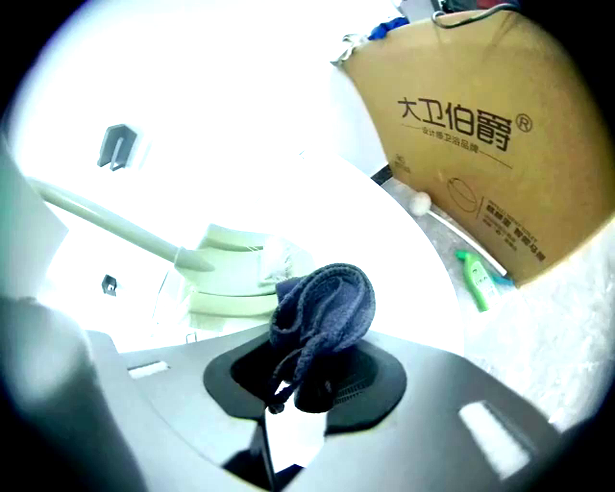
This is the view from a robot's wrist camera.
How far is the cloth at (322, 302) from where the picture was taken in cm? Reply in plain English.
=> The cloth at (322, 302) has a depth from the camera of 8.5 cm.
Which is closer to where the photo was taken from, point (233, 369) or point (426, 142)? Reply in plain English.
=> Comparing point (233, 369) with point (426, 142), the nearer to the camera is point (233, 369).
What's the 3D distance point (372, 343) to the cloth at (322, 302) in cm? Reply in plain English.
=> Straight-line distance, point (372, 343) to the cloth at (322, 302): 3.7 cm.
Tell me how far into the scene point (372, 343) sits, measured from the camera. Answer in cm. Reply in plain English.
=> The camera sees point (372, 343) at a depth of 6.7 cm.
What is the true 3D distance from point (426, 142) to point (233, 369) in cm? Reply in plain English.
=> As the crow flies, point (426, 142) to point (233, 369) is 67.4 cm.
